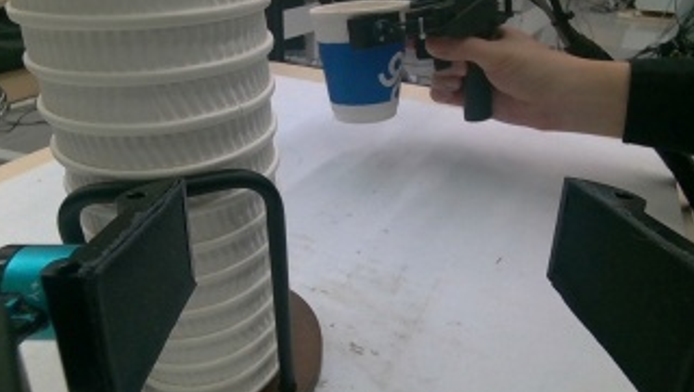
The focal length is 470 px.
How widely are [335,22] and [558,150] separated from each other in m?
0.260

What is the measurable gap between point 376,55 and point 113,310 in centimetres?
33.2

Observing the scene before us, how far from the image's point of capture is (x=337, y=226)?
34.7 cm

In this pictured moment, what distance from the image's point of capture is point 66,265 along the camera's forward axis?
65 mm

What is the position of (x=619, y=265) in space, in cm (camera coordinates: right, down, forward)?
(4.7, 1.2, 8.2)

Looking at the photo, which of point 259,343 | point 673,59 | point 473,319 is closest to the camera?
point 259,343

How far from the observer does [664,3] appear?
14.179 ft

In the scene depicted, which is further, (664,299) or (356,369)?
(356,369)

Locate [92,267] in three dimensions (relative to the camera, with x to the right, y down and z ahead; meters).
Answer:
(-0.036, 0.010, 0.065)

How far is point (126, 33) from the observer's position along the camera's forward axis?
11.9 centimetres

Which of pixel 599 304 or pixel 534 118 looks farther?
pixel 534 118

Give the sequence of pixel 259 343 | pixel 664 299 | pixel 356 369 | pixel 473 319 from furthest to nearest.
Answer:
pixel 473 319 > pixel 356 369 > pixel 259 343 > pixel 664 299

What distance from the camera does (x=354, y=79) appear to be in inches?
15.05

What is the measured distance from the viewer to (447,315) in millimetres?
273

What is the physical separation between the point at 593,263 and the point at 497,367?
0.567ft

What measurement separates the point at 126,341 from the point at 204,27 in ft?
0.288

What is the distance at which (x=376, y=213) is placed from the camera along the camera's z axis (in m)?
0.364

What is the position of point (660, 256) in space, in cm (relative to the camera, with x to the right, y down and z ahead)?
(4.8, 0.9, 7.3)

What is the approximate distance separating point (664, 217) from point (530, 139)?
15.7 cm

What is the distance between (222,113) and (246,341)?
0.099 meters

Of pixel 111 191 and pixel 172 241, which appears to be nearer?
pixel 172 241

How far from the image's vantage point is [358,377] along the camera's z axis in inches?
9.20

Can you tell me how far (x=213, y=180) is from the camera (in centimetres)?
14.3
